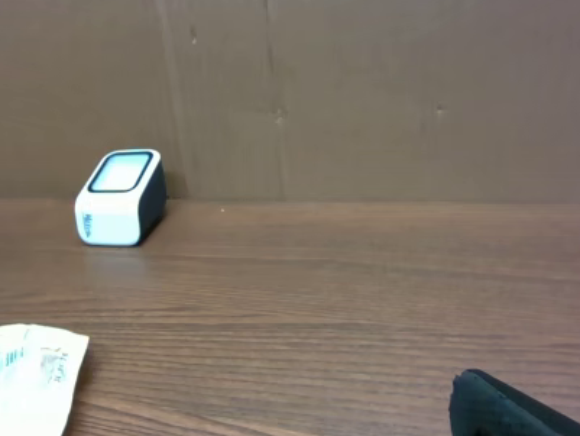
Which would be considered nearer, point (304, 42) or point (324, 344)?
point (324, 344)

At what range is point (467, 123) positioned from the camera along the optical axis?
56.8 centimetres

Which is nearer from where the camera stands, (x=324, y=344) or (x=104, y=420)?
(x=104, y=420)

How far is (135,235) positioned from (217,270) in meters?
0.126

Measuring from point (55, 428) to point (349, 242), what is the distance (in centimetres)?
34.9

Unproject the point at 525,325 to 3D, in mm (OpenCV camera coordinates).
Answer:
(184, 85, 396)

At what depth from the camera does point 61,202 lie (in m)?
0.722

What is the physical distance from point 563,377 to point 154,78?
0.554 m

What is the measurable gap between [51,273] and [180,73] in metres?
0.306

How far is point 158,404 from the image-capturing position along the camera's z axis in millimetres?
334

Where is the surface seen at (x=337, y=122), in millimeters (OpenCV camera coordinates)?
(57, -119, 600)

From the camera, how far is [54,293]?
18.82 inches

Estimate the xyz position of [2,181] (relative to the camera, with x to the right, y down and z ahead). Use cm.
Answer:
(-51.5, -6.5, 77.8)

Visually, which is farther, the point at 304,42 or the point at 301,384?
the point at 304,42

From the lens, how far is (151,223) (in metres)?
0.587

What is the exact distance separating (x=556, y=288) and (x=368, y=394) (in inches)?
8.31

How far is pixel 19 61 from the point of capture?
0.665 m

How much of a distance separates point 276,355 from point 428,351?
0.381 feet

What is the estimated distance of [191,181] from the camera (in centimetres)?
68.2

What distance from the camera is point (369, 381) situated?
34.9 centimetres

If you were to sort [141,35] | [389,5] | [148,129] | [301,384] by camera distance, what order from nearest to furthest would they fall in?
[301,384], [389,5], [141,35], [148,129]

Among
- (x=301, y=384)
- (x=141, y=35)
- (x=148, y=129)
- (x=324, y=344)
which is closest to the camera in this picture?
(x=301, y=384)

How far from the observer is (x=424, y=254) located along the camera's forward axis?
50.5 centimetres
